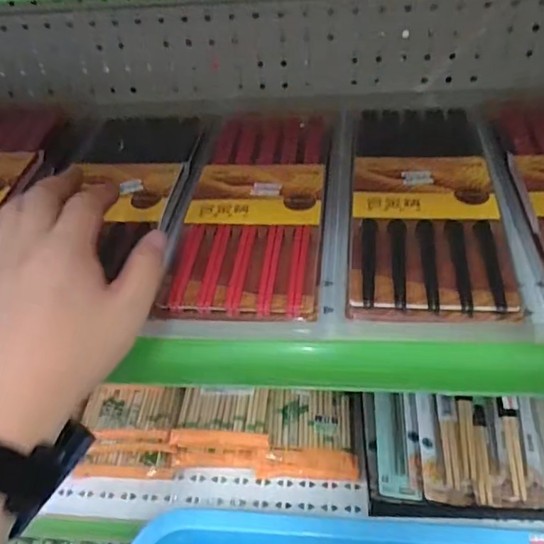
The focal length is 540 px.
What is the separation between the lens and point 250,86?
59.6 cm

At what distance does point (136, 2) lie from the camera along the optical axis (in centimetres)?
55.1

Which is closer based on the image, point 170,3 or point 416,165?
point 416,165

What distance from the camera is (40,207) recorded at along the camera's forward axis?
31.9 centimetres

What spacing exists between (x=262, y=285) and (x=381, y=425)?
1.072 ft

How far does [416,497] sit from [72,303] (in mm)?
427

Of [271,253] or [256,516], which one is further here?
[256,516]

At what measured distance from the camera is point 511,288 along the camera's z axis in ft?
1.116

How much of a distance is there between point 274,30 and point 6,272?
38.8 cm

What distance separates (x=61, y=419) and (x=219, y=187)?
0.222m

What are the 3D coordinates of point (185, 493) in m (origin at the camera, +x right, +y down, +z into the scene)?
(-0.098, 0.250, 0.609)

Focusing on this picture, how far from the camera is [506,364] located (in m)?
0.325

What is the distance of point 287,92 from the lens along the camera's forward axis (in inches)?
23.57

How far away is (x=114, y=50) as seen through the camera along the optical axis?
23.03 inches

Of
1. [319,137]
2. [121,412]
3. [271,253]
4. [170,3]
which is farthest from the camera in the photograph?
[121,412]

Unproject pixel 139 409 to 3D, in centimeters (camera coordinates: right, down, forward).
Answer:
(-15.8, 16.4, 64.5)

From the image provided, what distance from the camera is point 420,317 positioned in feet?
1.112

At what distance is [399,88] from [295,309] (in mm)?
347

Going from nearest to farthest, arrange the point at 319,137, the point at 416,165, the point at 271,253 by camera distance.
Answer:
the point at 271,253, the point at 416,165, the point at 319,137

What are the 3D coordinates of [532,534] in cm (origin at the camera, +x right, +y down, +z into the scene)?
(25.0, 25.2, 52.0)

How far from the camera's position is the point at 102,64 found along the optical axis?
1.957ft

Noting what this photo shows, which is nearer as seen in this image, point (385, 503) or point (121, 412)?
point (385, 503)

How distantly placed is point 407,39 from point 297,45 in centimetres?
11.3
